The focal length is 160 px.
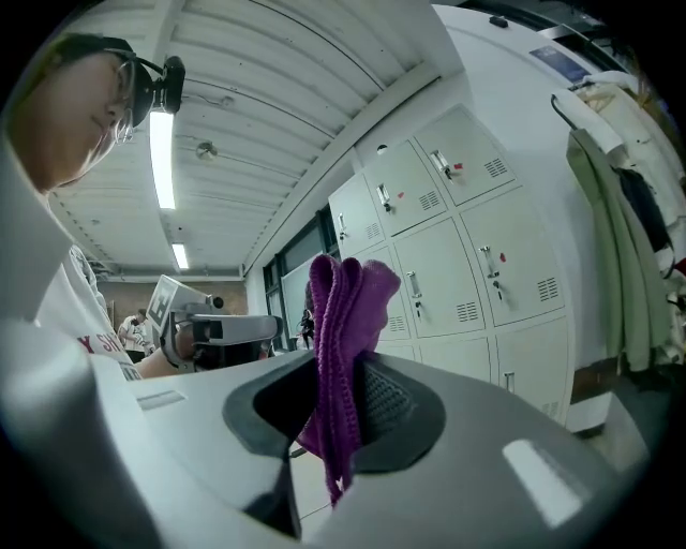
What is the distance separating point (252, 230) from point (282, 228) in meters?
0.797

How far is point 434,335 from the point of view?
578mm

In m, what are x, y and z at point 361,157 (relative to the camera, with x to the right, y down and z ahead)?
(0.212, -1.185, 1.446)

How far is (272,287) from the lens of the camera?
3773 millimetres

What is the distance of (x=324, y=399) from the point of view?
0.266 feet

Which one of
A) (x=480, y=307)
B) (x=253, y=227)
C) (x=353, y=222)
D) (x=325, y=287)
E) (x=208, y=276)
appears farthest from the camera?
(x=208, y=276)

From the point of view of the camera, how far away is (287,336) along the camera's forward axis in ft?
10.709

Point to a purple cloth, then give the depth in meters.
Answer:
[343,311], 0.094 meters

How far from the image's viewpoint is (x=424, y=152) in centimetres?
58.2

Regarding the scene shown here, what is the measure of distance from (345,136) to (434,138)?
1320 millimetres

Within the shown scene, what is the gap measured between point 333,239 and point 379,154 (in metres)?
1.538

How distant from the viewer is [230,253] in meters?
3.616

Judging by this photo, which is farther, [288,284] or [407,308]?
[288,284]

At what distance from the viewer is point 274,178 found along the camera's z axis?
193.0cm

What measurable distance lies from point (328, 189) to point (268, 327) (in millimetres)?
2158

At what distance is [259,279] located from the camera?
413.7 centimetres

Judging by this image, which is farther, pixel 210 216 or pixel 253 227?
pixel 253 227

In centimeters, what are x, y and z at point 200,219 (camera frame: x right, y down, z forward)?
(-235.1, -90.0, 214.6)
